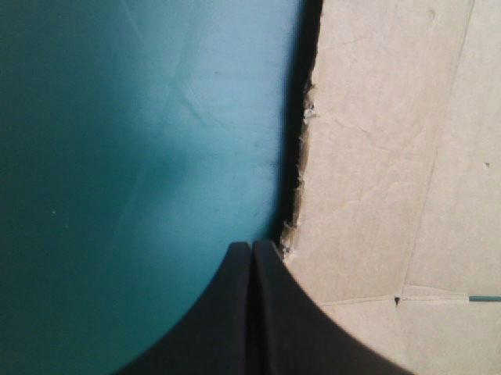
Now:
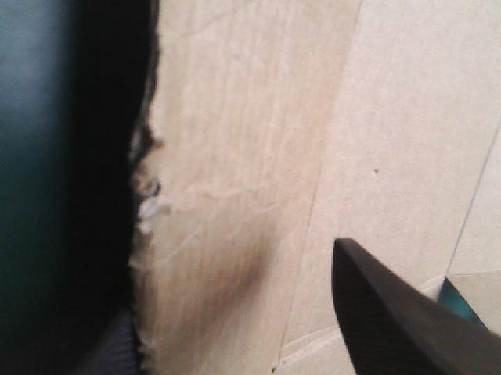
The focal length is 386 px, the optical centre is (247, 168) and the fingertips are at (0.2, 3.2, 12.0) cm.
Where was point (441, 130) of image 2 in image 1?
out of view
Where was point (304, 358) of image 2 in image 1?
[424, 306]
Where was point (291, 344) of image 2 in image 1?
[413, 287]
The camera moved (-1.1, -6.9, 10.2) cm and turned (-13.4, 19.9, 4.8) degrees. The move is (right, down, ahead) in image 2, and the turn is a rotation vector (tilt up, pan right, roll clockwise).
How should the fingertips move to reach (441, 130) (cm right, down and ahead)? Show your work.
Same point in image 1: out of view, so can't triangulate
Depth by eye ~ 18.9 cm
Right of the camera = (x - centre x) * depth / focal length = (441 - 247) * 18.9 / 386 = 9.5 cm
Down from the camera = (y - centre y) * depth / focal length = (130 - 168) * 18.9 / 386 = -1.9 cm
Offset = (right, down, depth) - fingertips = (9.5, -1.9, 18.9) - (0.2, 3.2, 12.0) = (9.3, -5.1, 6.9) cm
If I closed now, would that point be between the fingertips? no
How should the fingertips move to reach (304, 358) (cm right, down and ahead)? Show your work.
Same point in image 1: (424, 306)
Lens distortion: small
Without the rotation = (424, 306) rotated by (13.4, -19.9, -4.8) degrees = (280, 194)
Disparity in y = 194 - 358 = -164 px
Pixels from centre = 194 - 168 = 26 px
Depth = (focal length * move down - pixels from centre * move ahead) / disparity = (386 * (-6.9) - 26 * 10.2) / (-164) = (-2663.4 - 265.2) / (-164) = -2928.6 / (-164) = 17.9 cm
Right of the camera = (x - centre x) * depth / focal length = (304 - 247) * 17.9 / 386 = 2.6 cm
Down from the camera = (y - centre y) * depth / focal length = (358 - 168) * 17.9 / 386 = 8.8 cm
Offset = (right, down, depth) - fingertips = (2.6, 8.8, 17.9) - (0.2, 3.2, 12.0) = (2.4, 5.6, 5.9) cm
If I closed now, would that point be between the fingertips? no
